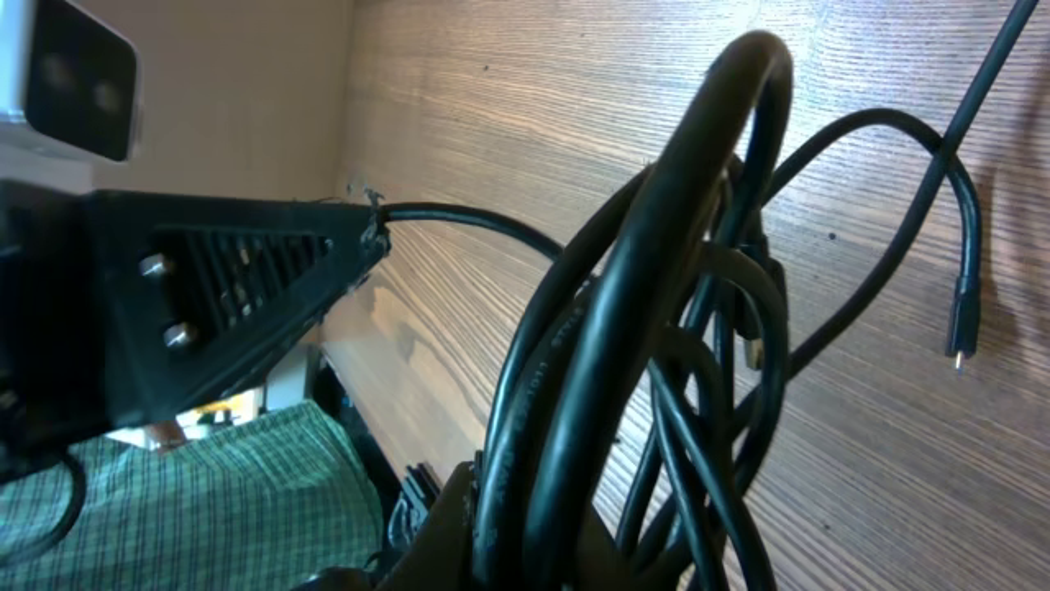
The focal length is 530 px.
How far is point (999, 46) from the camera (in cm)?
18.2
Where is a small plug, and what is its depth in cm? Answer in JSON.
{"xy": [960, 347], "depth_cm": 19.4}
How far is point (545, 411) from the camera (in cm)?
6.6
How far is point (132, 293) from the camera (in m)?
0.145
